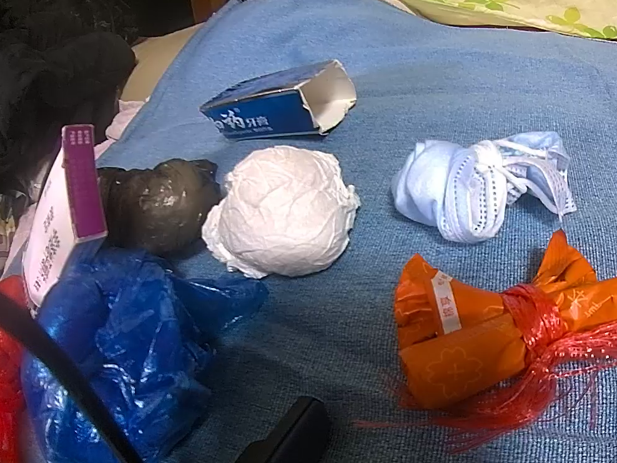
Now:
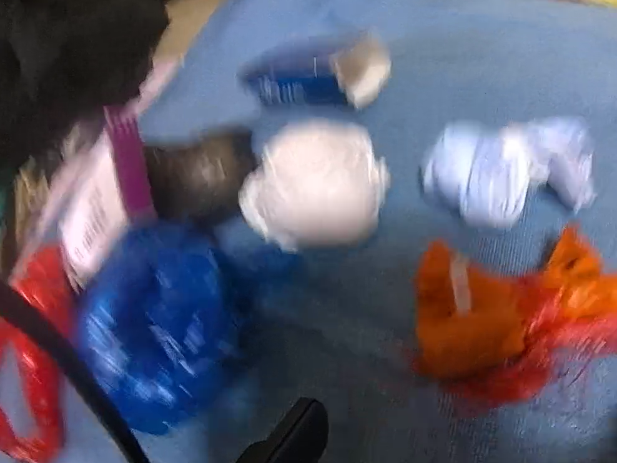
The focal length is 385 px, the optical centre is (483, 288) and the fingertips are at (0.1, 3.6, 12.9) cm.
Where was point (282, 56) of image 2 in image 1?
[247, 89]
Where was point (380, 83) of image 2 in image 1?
[345, 114]
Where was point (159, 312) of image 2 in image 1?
[113, 345]
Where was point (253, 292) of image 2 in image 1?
[216, 326]
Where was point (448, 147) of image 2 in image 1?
[420, 163]
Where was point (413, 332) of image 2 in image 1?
[394, 360]
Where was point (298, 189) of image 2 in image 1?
[264, 212]
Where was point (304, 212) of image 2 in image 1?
[270, 236]
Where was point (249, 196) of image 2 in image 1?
[212, 225]
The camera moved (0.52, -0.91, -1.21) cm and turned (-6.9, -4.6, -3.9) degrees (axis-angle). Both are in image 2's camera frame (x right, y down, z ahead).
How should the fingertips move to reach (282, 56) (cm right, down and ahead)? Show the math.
Same point in image 1: (247, 89)
Lens distortion: large, but it mostly cancels out here
Corrected for the turn = (247, 89) rotated by (6.9, 4.6, 3.9) degrees = (288, 21)
Shift in y = 21 - 56 = -35 px
Pixels from centre = 21 - 288 = -267 px
Depth = (focal length * move down - pixels from centre * move ahead) / shift = (385 * (-0.91) - (-267) * (-1.21)) / (-35) = (-350.35 - 323.07) / (-35) = -673.42 / (-35) = 19.2 cm
Right of the camera ~ -13.2 cm
Down from the camera ~ -15.2 cm
Offset = (right, down, depth) - fingertips = (-13.2, -15.2, 19.2) - (0.1, 3.6, 12.9) = (-13.3, -18.8, 6.3) cm
Would the fingertips close on that exact spot? no
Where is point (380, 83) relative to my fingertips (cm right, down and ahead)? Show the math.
Same point in image 1: (345, 114)
Lens distortion: too large to triangulate
Estimated depth ~ 22.6 cm
Right of the camera ~ -7.0 cm
Down from the camera ~ -13.8 cm
Offset = (right, down, depth) - fingertips = (-7.0, -13.8, 22.6) - (0.1, 3.6, 12.9) = (-7.1, -17.4, 9.7) cm
Would the fingertips close on that exact spot? no
